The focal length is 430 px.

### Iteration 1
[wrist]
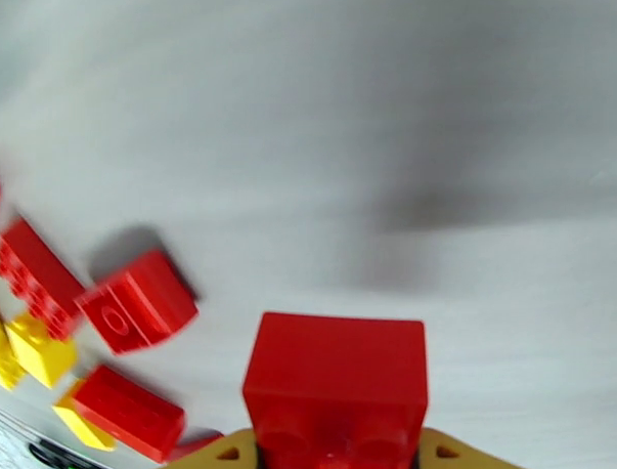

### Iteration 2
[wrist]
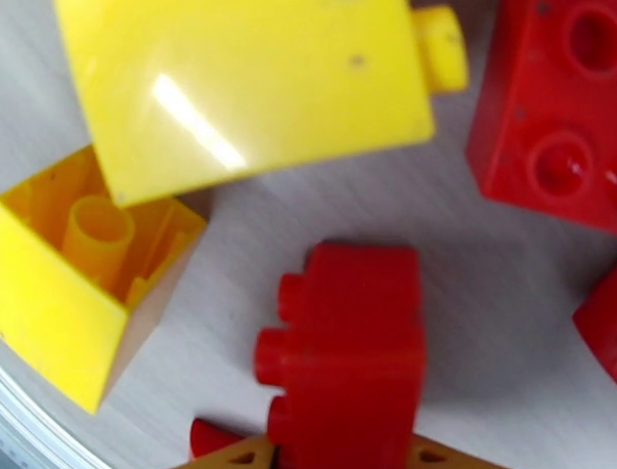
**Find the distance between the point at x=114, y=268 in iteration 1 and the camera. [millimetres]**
183

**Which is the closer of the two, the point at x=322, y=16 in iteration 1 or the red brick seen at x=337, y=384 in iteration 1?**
red brick seen at x=337, y=384 in iteration 1

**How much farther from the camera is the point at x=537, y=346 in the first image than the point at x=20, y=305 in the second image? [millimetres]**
68

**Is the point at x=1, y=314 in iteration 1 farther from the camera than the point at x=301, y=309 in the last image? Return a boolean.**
True

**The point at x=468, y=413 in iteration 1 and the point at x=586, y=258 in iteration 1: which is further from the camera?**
point at x=468, y=413 in iteration 1

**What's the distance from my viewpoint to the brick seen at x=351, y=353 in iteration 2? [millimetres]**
55

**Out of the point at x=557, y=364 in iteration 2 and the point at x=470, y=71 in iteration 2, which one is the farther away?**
point at x=557, y=364 in iteration 2

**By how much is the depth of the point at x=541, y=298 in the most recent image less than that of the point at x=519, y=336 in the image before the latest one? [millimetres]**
56

